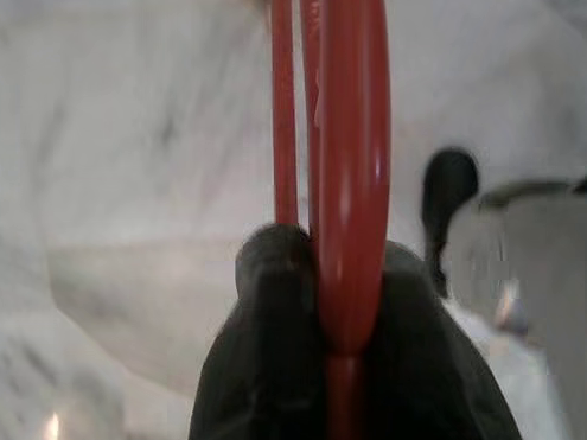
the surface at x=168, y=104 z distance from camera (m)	0.65
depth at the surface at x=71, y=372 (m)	0.74
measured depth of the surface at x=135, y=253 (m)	0.69
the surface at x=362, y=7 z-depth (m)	0.06
